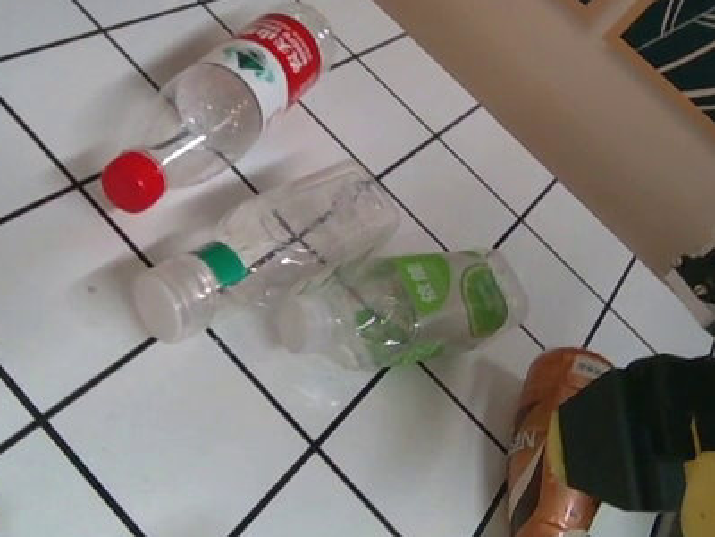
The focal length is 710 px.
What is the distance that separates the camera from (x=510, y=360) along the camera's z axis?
0.501m

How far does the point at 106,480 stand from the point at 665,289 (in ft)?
1.723

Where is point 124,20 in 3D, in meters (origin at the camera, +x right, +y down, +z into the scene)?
(-0.169, -0.179, 0.493)

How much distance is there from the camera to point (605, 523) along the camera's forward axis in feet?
1.517

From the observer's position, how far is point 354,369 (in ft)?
1.408

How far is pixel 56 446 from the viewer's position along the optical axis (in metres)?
0.321

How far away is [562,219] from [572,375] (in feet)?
0.763

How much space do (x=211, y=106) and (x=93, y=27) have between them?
0.408 ft

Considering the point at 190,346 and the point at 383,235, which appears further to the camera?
the point at 383,235

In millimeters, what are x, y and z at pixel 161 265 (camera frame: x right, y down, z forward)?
(-98, -1, 351)

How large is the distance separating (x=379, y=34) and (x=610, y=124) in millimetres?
238

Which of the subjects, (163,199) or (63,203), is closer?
(63,203)

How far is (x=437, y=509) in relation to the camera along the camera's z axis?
15.97 inches

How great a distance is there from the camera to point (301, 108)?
0.538m

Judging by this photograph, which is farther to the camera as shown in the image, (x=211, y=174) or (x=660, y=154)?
(x=660, y=154)

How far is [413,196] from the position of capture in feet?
1.798

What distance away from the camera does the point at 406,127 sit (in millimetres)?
592

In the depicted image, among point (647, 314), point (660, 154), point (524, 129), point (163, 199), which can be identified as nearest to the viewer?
point (163, 199)

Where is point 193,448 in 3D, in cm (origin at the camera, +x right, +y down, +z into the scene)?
(-8.2, 8.9, 35.3)

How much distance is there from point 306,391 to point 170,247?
114mm

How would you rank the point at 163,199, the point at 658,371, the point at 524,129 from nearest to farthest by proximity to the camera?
the point at 658,371 < the point at 163,199 < the point at 524,129

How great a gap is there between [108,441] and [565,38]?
1.795 ft

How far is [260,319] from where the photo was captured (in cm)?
41.4
